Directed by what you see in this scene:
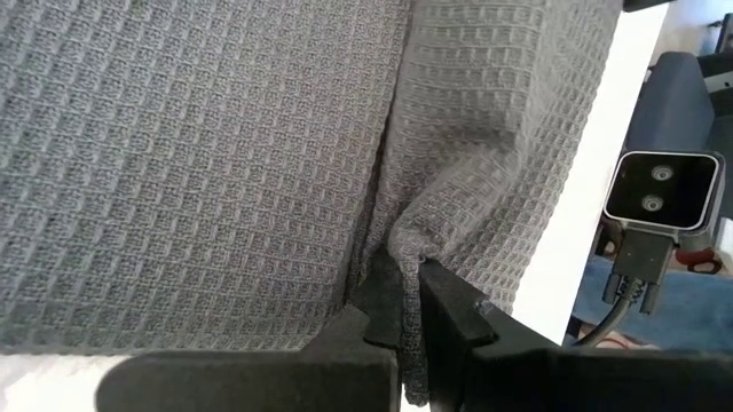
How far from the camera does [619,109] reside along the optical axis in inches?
7.55

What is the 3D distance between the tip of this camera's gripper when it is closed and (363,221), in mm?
23

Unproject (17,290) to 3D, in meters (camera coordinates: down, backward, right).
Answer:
(0.016, -0.073, -0.070)

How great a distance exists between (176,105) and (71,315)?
0.052 metres

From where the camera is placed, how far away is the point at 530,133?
0.360ft

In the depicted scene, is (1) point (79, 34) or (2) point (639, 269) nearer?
(1) point (79, 34)

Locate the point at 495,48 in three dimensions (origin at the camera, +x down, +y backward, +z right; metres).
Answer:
(-0.046, -0.104, 0.035)

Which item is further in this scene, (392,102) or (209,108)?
(392,102)

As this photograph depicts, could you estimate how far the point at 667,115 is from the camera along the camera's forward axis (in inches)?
45.17

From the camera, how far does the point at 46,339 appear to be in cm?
7.8

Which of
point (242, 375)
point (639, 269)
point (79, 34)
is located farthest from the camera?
point (639, 269)

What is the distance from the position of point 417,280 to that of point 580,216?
128 millimetres

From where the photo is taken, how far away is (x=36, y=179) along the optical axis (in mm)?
74

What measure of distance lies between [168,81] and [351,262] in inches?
2.78

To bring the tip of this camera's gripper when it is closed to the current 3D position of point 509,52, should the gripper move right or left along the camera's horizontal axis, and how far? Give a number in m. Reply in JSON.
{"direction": "right", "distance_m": 0.029}

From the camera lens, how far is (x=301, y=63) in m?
0.103

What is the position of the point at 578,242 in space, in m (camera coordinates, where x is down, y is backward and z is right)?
(0.016, -0.180, 0.102)

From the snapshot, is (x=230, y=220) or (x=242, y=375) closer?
(x=242, y=375)

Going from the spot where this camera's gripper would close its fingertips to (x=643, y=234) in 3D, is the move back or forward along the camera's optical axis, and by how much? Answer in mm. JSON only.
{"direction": "forward", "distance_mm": 68}

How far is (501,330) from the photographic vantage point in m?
0.062

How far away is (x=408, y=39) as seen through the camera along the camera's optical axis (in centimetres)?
11.8

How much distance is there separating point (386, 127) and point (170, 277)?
7.7cm

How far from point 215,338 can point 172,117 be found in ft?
0.186

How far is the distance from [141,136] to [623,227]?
0.205 meters

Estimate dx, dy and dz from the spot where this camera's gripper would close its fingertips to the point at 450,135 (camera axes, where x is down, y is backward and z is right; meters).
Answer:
(-0.042, -0.003, 0.015)

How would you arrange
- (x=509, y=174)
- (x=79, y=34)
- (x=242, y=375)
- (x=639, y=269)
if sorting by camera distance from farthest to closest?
(x=639, y=269) > (x=509, y=174) > (x=79, y=34) > (x=242, y=375)

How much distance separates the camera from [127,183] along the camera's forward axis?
8.3cm
